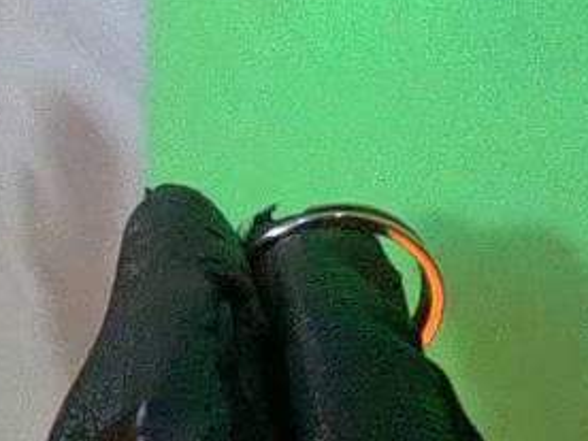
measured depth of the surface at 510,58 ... 134 mm
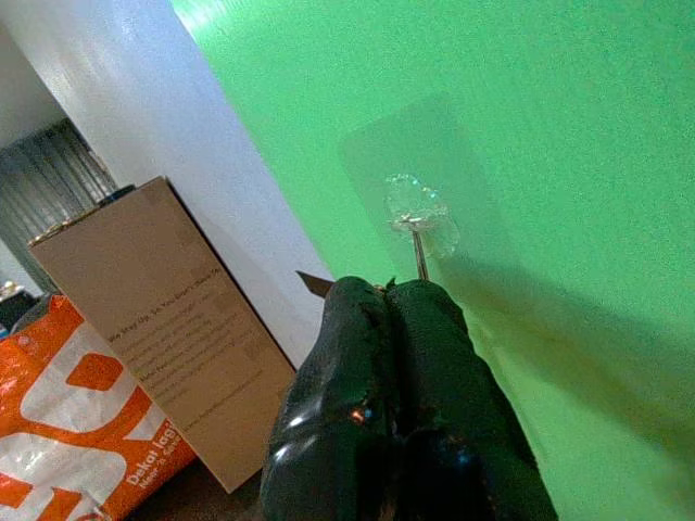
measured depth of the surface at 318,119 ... 127 mm
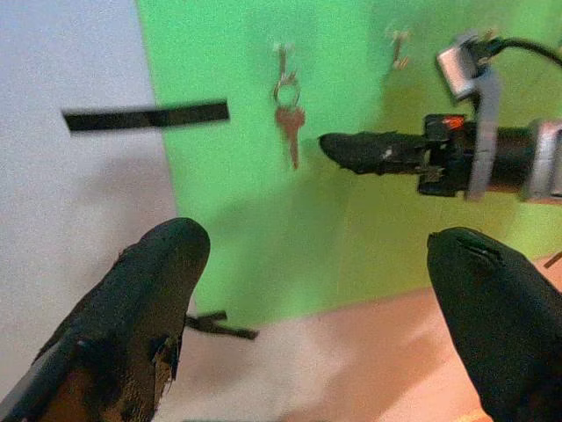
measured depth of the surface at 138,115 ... 267 mm
